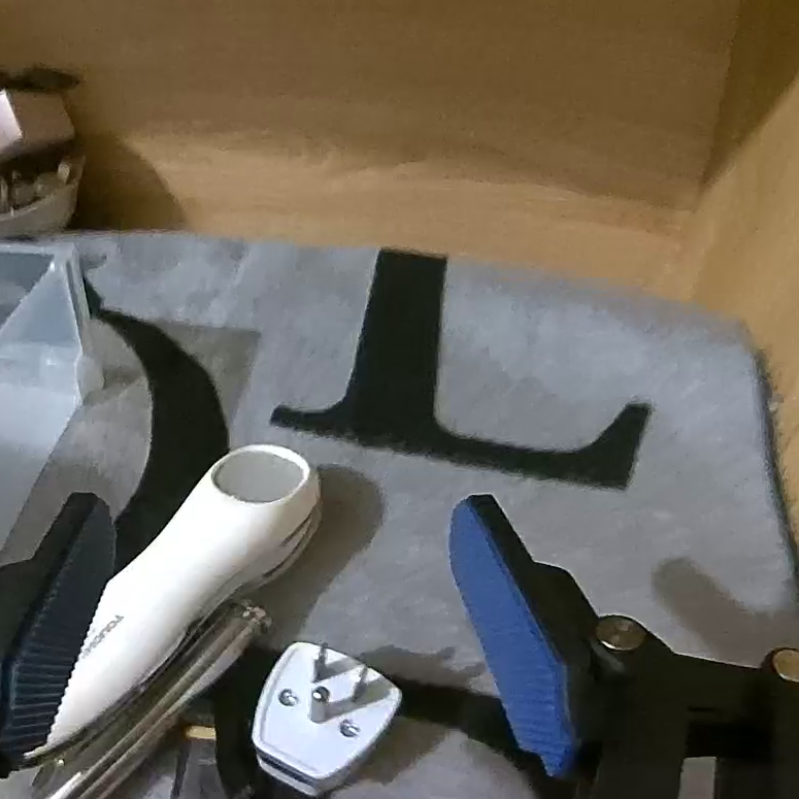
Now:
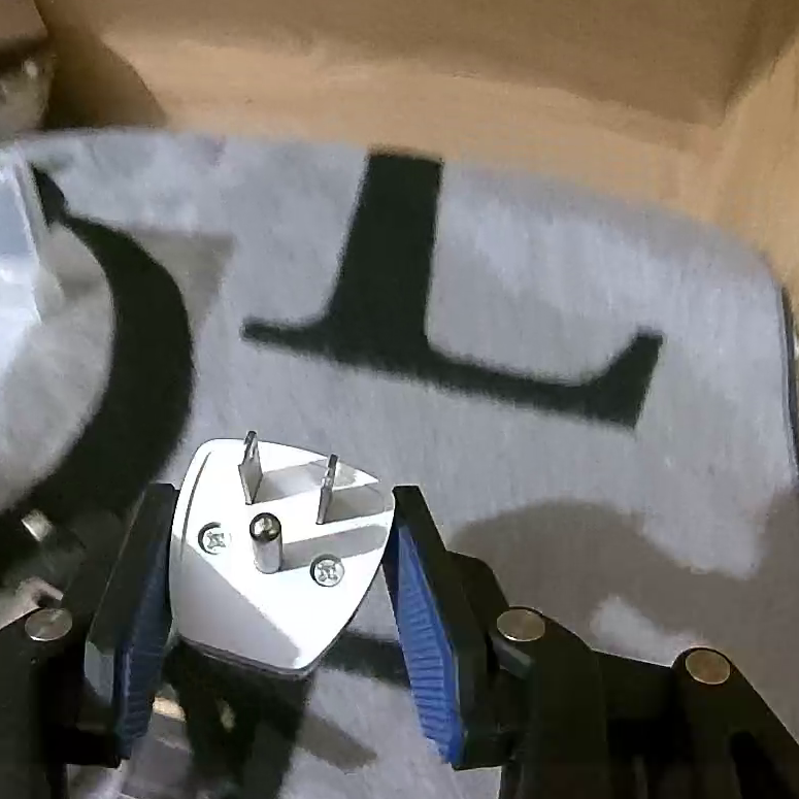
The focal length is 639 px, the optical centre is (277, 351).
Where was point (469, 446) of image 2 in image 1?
hidden
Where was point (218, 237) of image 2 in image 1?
[245, 333]
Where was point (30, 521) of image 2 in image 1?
hidden
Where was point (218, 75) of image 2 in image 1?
[236, 180]
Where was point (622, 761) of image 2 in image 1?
on the gripper
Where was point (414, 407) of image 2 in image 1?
[429, 480]
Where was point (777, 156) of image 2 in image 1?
[749, 233]
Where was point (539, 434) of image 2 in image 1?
[541, 498]
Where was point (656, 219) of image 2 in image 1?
[640, 301]
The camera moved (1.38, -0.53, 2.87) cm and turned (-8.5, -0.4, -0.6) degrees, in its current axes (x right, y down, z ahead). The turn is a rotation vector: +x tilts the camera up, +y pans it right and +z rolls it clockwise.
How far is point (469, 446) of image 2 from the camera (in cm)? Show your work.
In image 1: hidden, so can't triangulate
Depth by eye: about 22.0 cm
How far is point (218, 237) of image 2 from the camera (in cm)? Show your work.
In image 1: (245, 333)
Lens distortion: small
With the camera's turn undone = (245, 333) rotated by (8.5, 0.4, 0.6) degrees = (250, 237)
Shift in x = 250 - 218 = 32 px
Pixels from centre = 250 - 277 = -27 px
Depth = (focal length * move right - pixels from centre * move ahead) / shift = (639 * 1.38 - (-27) * 2.87) / 32 = (881.82 - (-77.49)) / 32 = 959.31 / 32 = 30.0 cm
